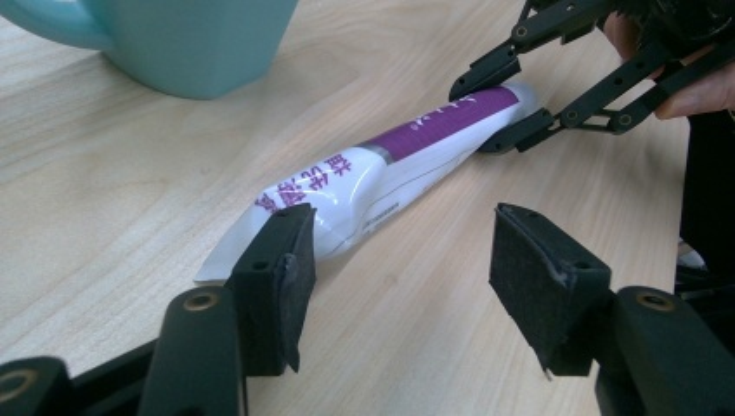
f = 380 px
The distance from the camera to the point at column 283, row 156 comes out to 0.16 m.
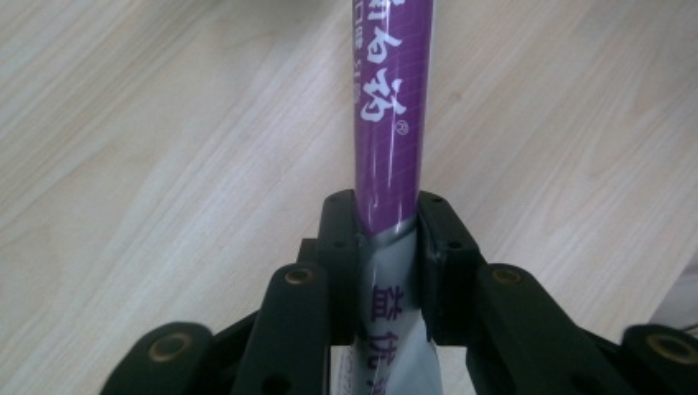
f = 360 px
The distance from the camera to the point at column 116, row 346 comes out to 0.16 m.
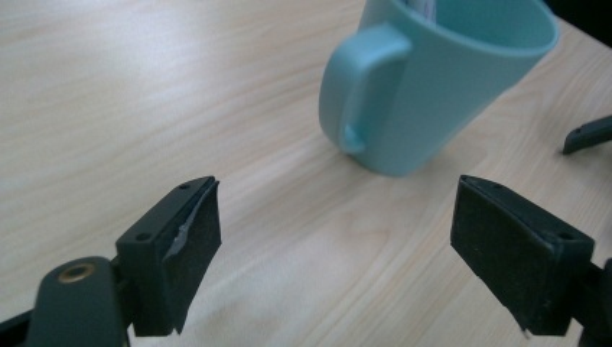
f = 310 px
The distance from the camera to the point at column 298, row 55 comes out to 0.25 m.
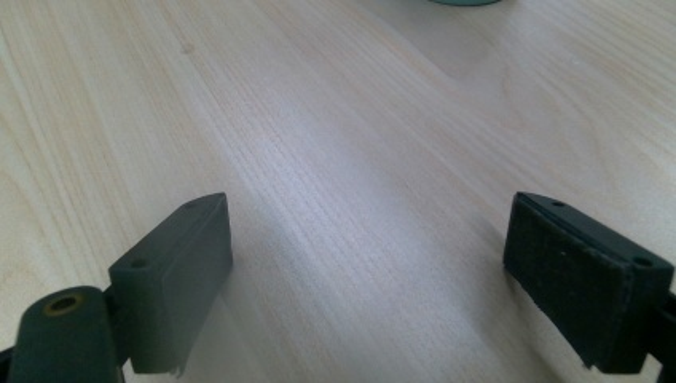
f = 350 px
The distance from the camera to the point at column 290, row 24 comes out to 0.15 m.
